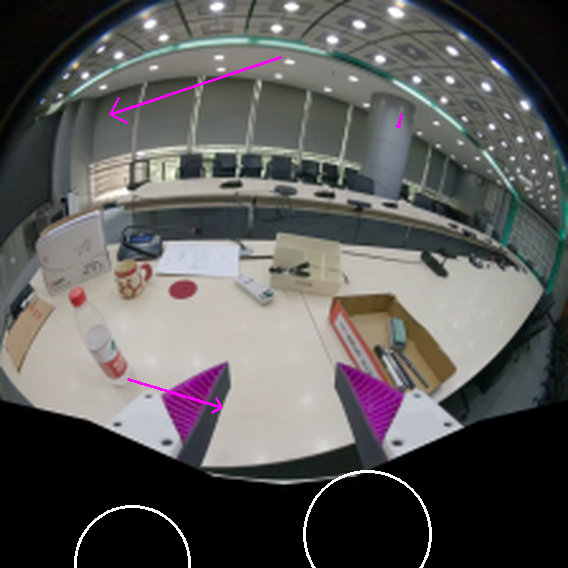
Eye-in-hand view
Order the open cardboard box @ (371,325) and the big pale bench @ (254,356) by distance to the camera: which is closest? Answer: the big pale bench
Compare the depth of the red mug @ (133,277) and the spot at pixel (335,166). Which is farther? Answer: the spot at pixel (335,166)
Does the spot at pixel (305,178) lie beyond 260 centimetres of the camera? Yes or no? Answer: yes
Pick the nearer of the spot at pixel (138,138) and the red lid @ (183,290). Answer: the red lid @ (183,290)
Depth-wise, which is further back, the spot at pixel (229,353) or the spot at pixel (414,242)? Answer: the spot at pixel (414,242)
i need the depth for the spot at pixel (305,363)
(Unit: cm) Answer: approximately 46.6 centimetres
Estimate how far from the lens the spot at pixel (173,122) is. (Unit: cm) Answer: approximately 344.5 centimetres
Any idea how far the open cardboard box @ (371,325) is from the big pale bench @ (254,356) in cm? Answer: approximately 34.4 centimetres
